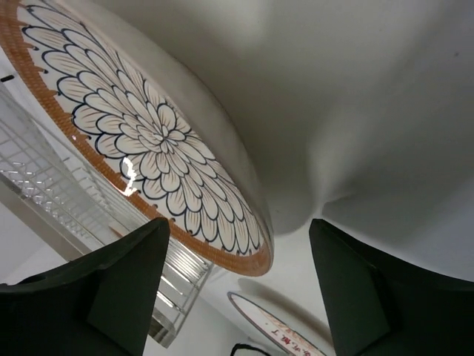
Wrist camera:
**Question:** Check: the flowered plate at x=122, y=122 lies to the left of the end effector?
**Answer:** yes

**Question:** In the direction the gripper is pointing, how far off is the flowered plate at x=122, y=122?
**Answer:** about 9.6 cm

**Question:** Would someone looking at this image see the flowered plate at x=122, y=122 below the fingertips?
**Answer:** no

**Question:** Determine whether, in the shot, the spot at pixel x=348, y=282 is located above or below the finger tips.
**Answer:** below

